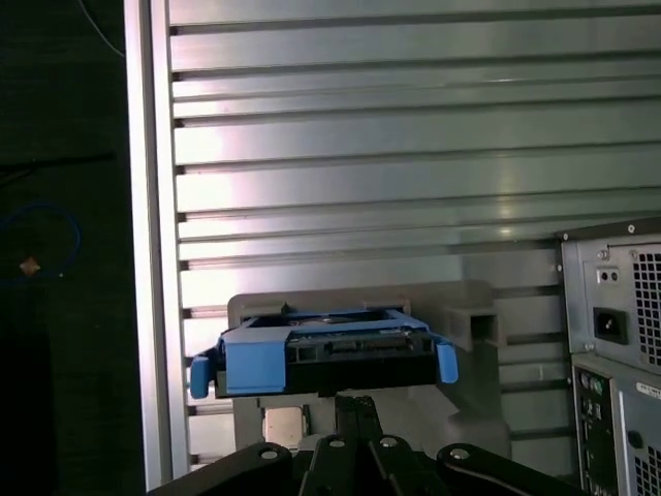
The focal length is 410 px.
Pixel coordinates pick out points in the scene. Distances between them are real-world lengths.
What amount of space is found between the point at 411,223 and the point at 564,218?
13.2 cm

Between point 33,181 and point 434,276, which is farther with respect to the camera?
point 33,181

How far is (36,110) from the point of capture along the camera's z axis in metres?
1.153

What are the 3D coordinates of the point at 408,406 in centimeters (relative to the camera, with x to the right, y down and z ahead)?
(6.3, 12.5, 33.0)

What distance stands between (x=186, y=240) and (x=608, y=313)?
333mm

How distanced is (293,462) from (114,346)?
1.185 meters

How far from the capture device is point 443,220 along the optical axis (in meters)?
0.343

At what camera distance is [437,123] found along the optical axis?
34.5 cm

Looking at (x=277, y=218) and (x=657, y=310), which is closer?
(x=657, y=310)

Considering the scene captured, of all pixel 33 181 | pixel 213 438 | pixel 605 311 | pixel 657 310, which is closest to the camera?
pixel 657 310

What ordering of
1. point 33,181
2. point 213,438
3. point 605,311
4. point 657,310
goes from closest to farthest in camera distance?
point 657,310, point 605,311, point 213,438, point 33,181

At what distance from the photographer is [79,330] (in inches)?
44.17

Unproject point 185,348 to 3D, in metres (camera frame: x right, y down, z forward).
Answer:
(-0.120, 0.079, 0.336)

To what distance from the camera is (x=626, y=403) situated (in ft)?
0.894

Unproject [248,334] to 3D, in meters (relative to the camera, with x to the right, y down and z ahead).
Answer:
(-0.041, 0.041, 0.204)

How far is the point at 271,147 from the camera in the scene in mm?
342

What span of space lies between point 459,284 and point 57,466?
1.275m

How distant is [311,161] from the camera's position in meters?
0.342

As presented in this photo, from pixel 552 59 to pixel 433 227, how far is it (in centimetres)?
18.0

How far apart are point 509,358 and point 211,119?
321 millimetres

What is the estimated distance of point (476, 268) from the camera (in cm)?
34.2

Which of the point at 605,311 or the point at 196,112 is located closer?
the point at 605,311

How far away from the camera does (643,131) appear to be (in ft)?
1.146
